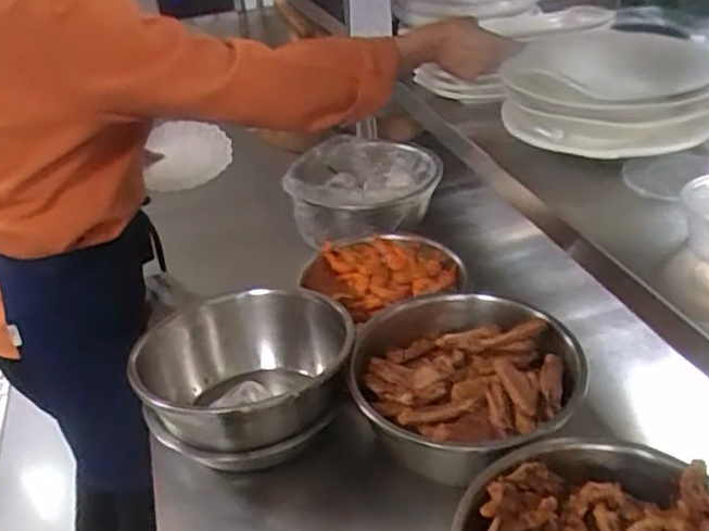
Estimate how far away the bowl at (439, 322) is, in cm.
83.1
